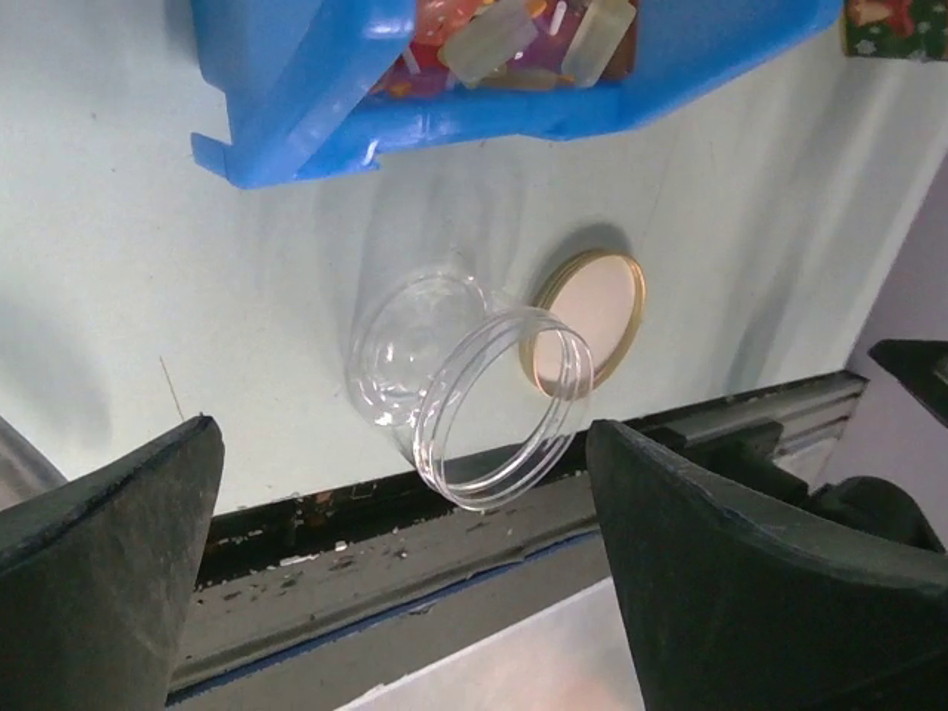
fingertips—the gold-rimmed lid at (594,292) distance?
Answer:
From the end effector fingertips to the gold-rimmed lid at (594,292) it is 22.4 centimeters.
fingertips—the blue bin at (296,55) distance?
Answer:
From the end effector fingertips to the blue bin at (296,55) it is 8.2 centimeters.
